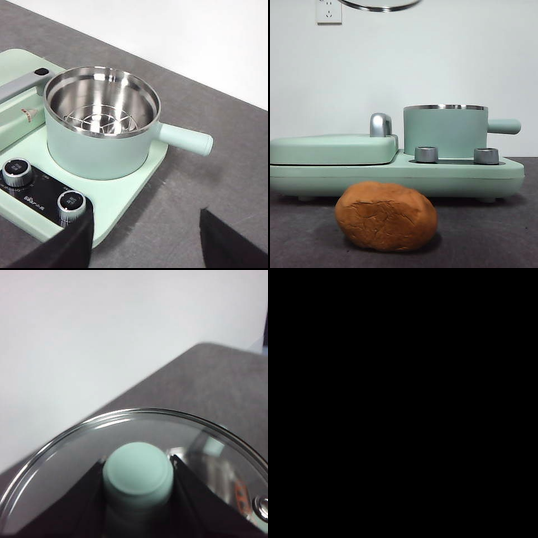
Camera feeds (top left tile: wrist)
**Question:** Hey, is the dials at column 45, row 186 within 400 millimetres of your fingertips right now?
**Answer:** yes

